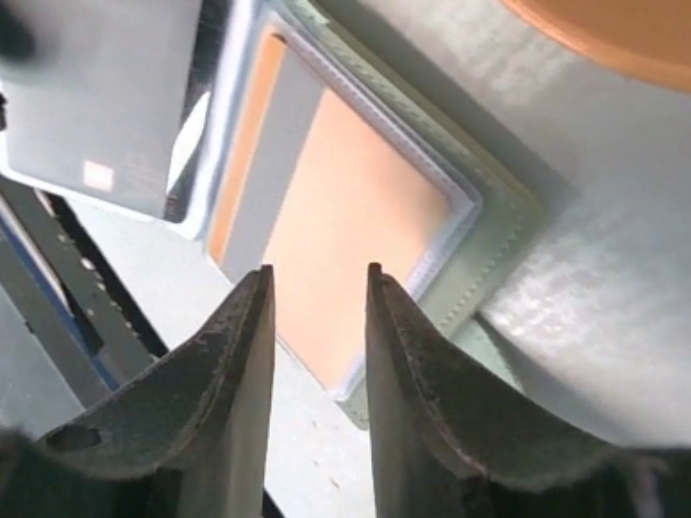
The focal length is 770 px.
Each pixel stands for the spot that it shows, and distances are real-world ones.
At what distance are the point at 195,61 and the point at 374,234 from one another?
6.0cm

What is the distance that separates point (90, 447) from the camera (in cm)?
7.0

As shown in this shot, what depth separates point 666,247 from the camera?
13.2 cm

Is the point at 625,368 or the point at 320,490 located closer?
the point at 625,368

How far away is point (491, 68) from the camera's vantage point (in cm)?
13.8

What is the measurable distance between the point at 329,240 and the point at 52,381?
31.2cm

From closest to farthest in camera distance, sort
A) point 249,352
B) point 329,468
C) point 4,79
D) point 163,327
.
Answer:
1. point 249,352
2. point 4,79
3. point 329,468
4. point 163,327

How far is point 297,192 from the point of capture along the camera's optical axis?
7.09 inches

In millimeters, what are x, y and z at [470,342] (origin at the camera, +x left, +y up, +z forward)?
(-28, -18, 176)

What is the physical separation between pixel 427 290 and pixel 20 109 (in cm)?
11.8

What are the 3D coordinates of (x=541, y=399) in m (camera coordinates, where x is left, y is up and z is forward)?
(-0.043, -0.030, 0.173)

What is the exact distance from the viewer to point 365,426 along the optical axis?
0.219 meters

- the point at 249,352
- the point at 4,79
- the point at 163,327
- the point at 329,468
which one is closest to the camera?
the point at 249,352

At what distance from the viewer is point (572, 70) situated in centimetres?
12.7

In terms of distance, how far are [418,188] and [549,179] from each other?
2.6cm

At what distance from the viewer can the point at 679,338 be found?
0.140m

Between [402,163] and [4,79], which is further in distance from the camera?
[4,79]

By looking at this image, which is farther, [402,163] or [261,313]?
[402,163]

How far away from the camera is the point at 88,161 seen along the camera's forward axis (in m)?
0.212

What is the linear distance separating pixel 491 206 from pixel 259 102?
0.197 ft

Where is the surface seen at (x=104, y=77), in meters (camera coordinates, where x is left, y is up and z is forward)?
(0.060, 0.045, 0.188)

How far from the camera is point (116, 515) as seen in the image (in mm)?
44

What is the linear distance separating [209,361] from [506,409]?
0.121 ft
